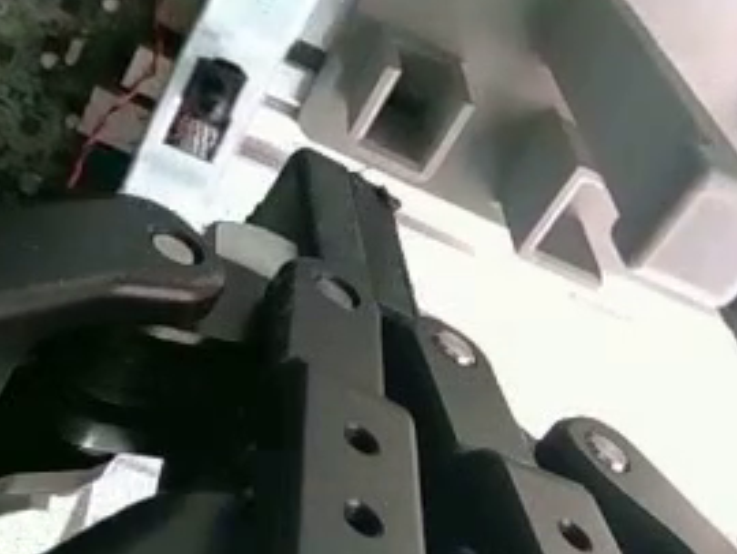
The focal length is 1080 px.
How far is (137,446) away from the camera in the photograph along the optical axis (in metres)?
0.110

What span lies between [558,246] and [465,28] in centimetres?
8.0

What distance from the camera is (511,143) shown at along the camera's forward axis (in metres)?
0.382

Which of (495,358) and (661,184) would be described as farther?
(495,358)

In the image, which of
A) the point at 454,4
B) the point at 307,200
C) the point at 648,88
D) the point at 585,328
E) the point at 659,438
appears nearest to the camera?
the point at 307,200

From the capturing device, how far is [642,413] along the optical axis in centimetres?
45.8

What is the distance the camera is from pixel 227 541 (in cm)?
8.4

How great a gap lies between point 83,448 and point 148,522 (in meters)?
0.028

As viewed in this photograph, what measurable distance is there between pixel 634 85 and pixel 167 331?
215mm

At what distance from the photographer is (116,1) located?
12.70 inches

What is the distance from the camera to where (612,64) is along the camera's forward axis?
314 mm

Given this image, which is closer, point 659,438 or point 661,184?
point 661,184

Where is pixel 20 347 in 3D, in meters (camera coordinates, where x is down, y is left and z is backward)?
(0.006, 0.031, -0.094)

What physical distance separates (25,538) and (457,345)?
0.546 ft

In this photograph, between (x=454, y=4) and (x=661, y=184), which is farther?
(x=454, y=4)

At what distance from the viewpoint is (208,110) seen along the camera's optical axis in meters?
0.195

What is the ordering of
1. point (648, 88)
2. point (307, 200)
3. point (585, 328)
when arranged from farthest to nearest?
point (585, 328), point (648, 88), point (307, 200)

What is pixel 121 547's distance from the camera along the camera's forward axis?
7.8cm

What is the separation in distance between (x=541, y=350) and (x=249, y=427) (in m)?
0.345

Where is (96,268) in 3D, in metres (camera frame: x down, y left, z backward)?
(-0.001, 0.026, -0.100)

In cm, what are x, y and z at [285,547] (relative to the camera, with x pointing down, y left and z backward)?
(1.9, 0.6, -7.6)

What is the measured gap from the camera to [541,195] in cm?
36.1

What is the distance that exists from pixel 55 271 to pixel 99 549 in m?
0.030
